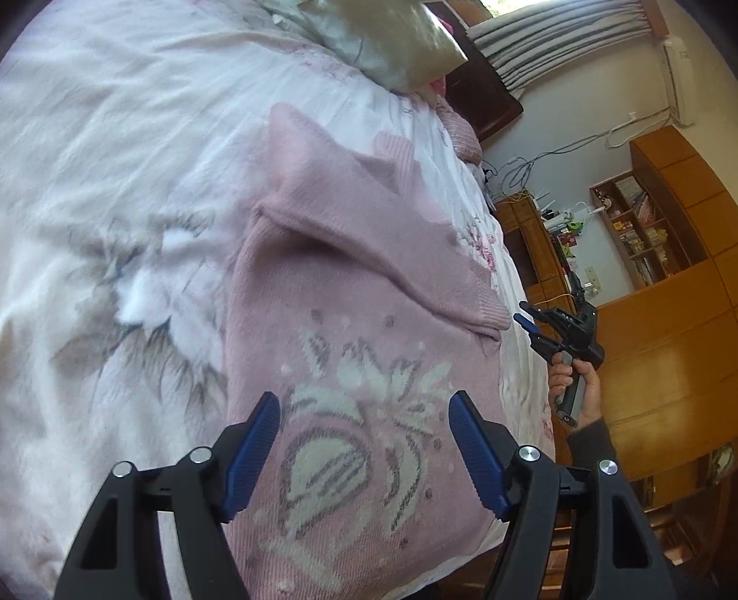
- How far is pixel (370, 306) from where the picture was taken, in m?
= 0.285
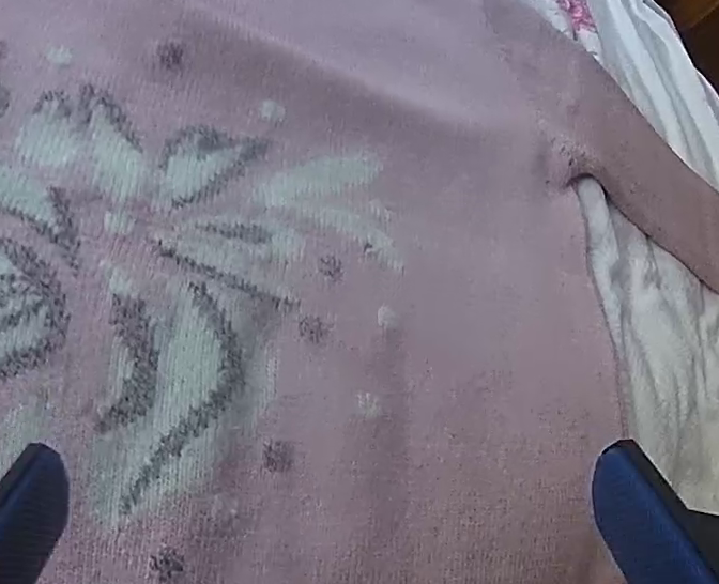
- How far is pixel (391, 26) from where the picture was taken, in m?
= 0.393
